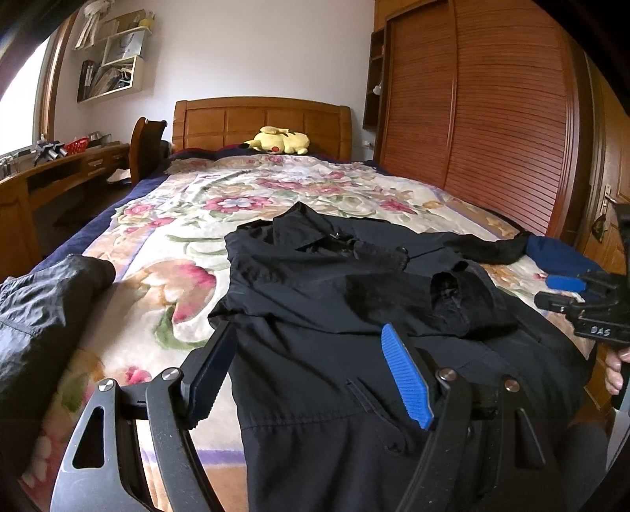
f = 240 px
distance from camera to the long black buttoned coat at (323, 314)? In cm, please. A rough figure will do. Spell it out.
twenty-seven centimetres
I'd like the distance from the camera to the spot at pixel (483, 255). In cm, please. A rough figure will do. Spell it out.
forty-five centimetres
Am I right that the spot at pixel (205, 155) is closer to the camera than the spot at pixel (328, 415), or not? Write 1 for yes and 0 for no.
0
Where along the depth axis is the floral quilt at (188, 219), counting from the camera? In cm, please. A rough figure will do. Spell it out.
fifty-three centimetres
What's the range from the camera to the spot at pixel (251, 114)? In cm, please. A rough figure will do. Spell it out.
one hundred fifty-four centimetres
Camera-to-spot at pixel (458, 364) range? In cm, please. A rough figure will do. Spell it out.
nineteen centimetres
